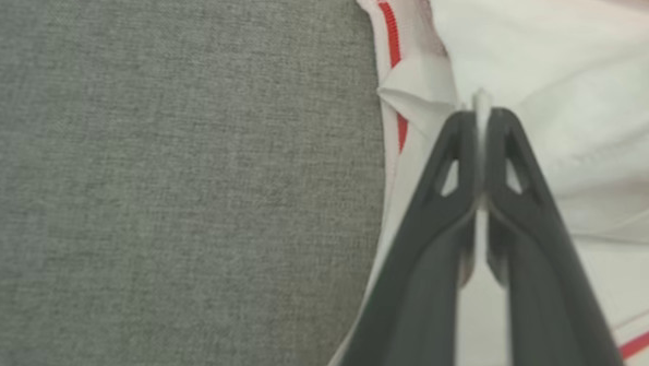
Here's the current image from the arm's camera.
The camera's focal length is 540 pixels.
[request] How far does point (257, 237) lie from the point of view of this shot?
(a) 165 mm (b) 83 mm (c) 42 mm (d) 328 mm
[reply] a
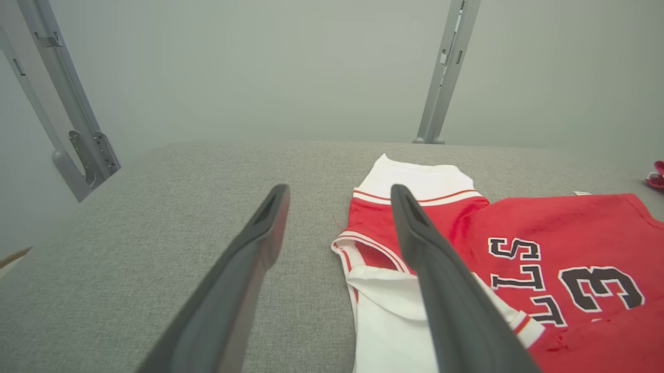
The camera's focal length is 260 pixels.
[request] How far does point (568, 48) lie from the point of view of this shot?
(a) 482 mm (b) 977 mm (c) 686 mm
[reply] c
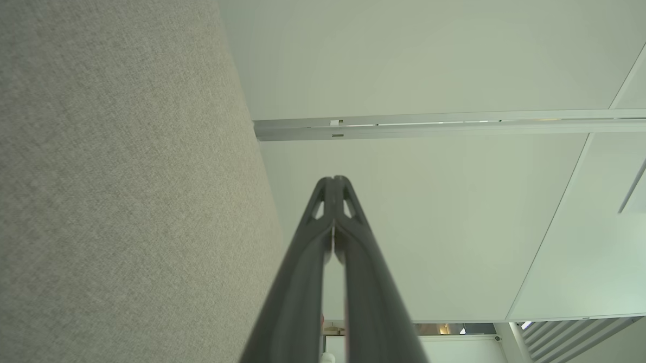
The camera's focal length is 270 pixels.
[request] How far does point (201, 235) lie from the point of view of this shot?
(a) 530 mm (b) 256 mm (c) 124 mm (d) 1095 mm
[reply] b
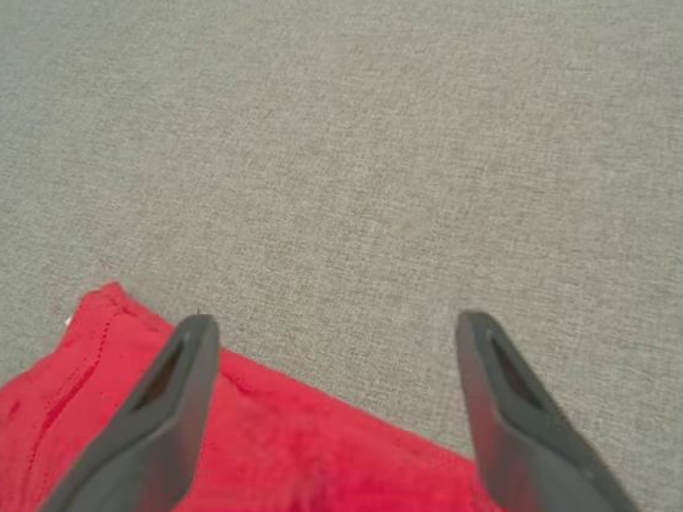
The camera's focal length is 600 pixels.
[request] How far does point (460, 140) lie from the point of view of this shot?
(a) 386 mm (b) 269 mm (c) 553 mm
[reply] b
